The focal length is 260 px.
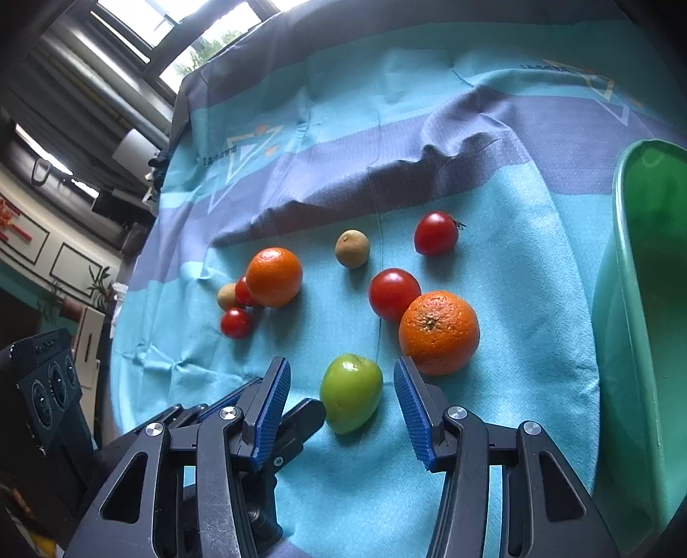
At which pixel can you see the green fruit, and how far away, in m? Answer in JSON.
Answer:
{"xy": [351, 393], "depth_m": 0.128}

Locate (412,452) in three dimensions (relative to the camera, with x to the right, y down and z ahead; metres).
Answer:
(0.038, 0.085, 0.121)

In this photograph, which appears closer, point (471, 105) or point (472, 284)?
point (472, 284)

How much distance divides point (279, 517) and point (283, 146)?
42.6 centimetres

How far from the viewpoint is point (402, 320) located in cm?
13.0

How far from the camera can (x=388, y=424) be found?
0.442 ft

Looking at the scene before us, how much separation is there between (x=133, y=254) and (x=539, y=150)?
8.387ft

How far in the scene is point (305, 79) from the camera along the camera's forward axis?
13.71 inches

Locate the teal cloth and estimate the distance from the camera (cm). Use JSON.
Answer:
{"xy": [515, 265], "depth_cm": 12.4}

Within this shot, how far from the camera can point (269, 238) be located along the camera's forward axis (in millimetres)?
231

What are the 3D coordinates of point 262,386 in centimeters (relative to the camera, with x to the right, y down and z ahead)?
(-3.0, 3.5, 9.2)

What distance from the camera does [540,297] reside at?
0.104 meters

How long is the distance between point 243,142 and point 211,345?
1.288 feet

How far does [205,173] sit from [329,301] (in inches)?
17.07

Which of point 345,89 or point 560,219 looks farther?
point 345,89

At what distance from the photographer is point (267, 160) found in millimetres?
342

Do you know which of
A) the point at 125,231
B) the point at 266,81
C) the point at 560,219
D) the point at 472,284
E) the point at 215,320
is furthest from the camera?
the point at 125,231

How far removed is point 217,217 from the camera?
0.342m

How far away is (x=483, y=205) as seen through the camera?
0.151 m
